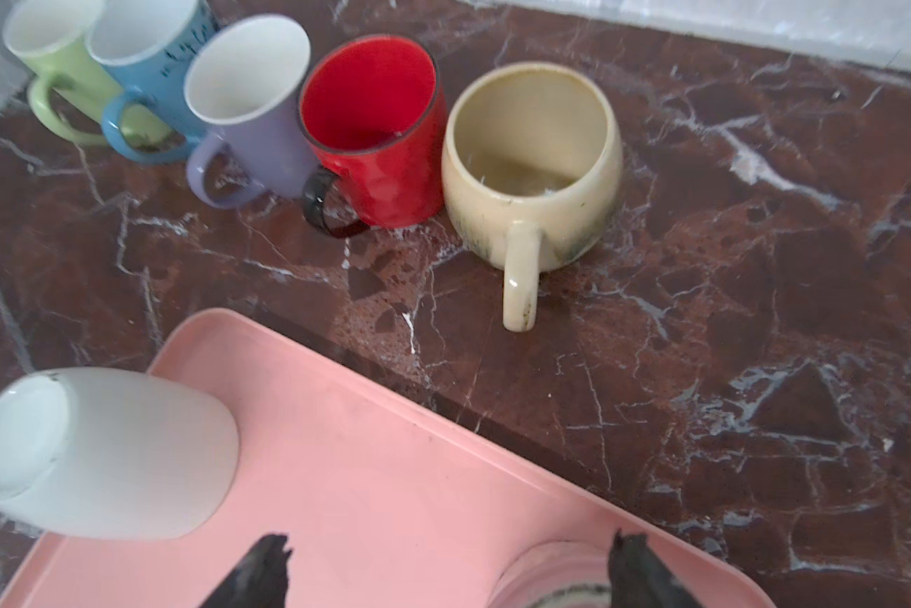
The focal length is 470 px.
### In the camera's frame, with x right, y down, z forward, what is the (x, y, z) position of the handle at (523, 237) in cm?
(3.9, -2.2, 23.3)

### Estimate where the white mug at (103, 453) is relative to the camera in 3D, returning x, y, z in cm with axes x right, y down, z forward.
(-15.7, 7.2, 21.7)

